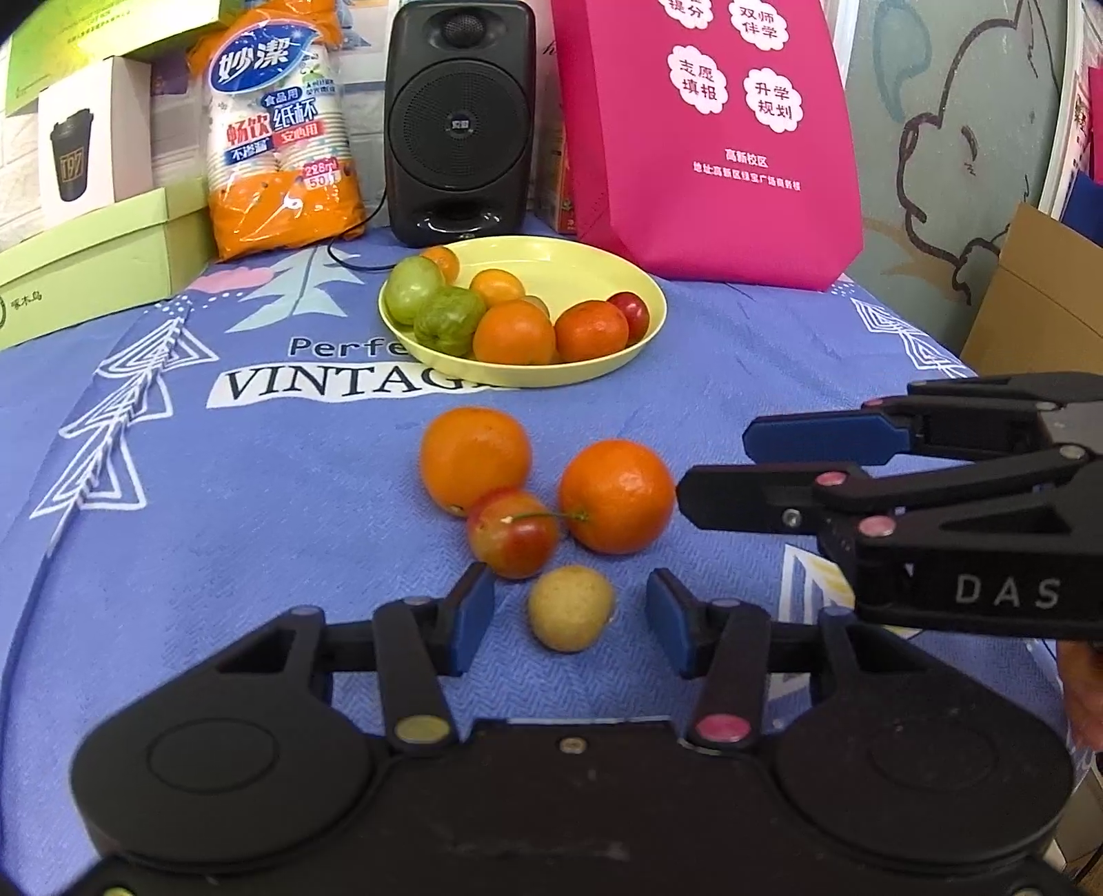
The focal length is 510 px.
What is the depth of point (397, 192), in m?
0.379
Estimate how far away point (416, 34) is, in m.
0.297
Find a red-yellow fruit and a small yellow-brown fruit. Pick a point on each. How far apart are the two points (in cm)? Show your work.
Red-yellow fruit: pixel (514, 535), depth: about 16.1 cm
Small yellow-brown fruit: pixel (571, 607), depth: about 14.0 cm
Gap across the image: about 2.5 cm
Depth gap = 16.1 - 14.0 = 2.1 cm
Total distance = sqrt(gap across the image^2 + depth gap^2) = sqrt(2.5^2 + 2.1^2) = 3.3 cm
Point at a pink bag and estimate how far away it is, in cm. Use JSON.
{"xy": [711, 138], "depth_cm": 37.4}
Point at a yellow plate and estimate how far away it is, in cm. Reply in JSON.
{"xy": [600, 276], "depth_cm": 37.2}
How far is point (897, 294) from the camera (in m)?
0.801
